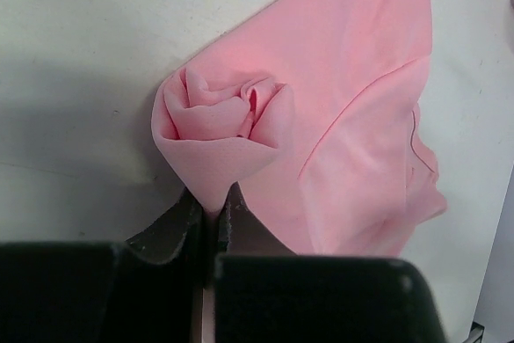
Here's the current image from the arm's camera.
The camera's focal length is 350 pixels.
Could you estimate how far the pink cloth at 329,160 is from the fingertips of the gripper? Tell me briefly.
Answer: 92 millimetres in a straight line.
